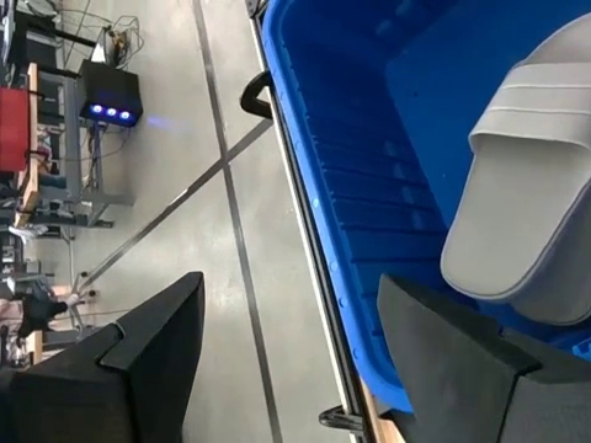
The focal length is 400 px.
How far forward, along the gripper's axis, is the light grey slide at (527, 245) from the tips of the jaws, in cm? 20.7 centimeters
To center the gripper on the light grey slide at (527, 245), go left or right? right
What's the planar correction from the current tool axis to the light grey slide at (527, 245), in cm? 20.8 centimeters to the right; 7.2 centimeters down
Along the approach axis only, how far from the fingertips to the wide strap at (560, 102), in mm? 226 millimeters
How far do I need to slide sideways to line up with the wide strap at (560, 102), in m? 0.220 meters to the right
